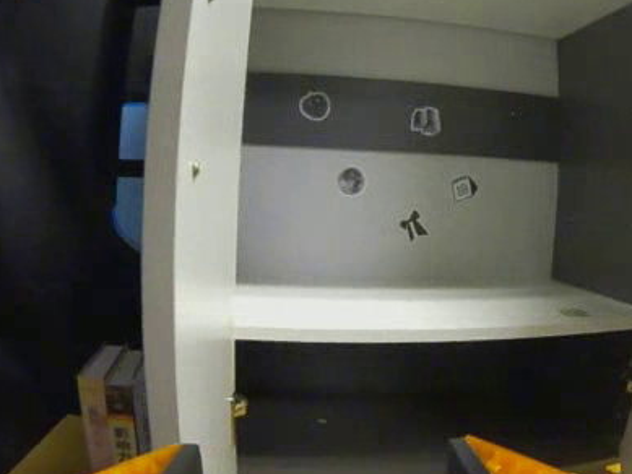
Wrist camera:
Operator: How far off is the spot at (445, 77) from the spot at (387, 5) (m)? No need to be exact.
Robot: They're about 0.15 m apart.
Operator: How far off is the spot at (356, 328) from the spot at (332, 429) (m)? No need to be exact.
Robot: They're about 0.25 m apart.
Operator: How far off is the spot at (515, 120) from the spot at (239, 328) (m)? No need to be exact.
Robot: They're about 0.57 m apart.
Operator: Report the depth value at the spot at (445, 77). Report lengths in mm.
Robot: Its depth is about 742 mm.
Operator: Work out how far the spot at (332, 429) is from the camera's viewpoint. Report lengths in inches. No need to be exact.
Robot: The depth is 25 in.
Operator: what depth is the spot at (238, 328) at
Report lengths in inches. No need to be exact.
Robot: I'd say 18 in.
